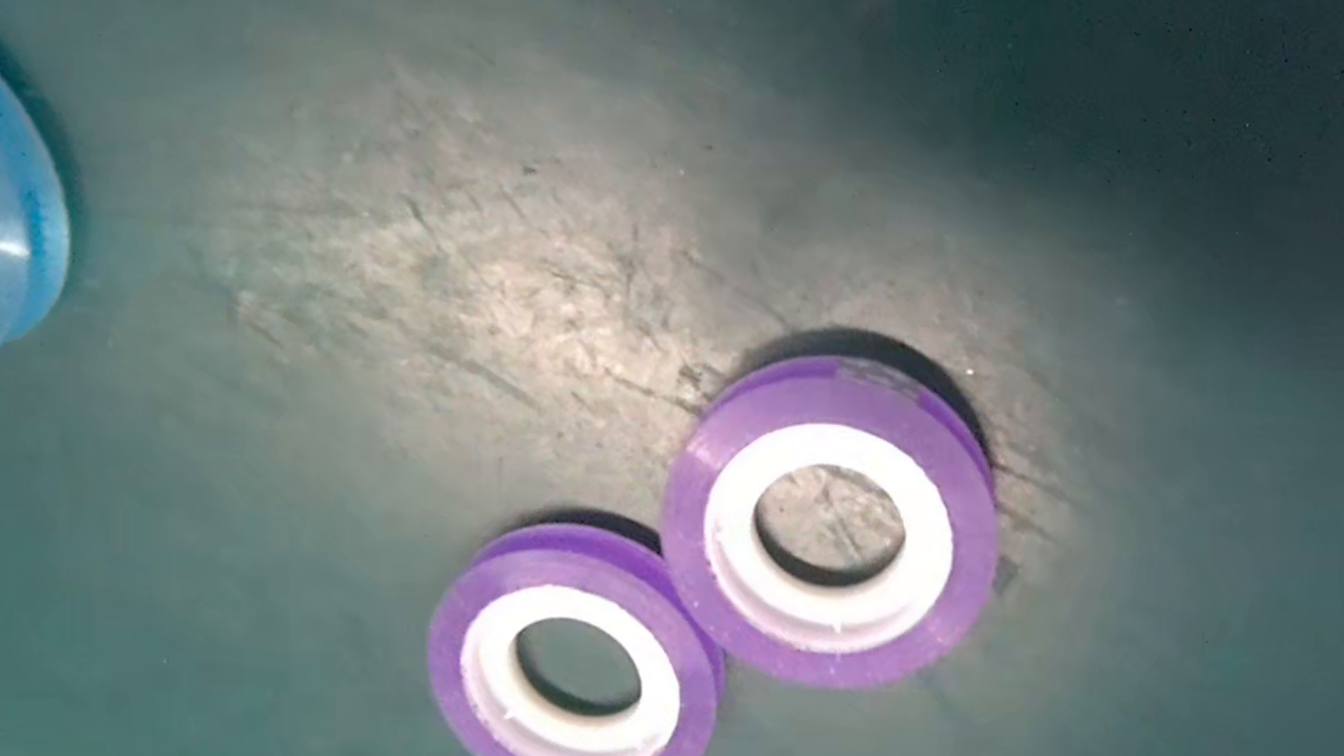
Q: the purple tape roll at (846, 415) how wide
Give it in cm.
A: ~5.3 cm
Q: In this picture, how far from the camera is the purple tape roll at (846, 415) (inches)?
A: ~5.8 in
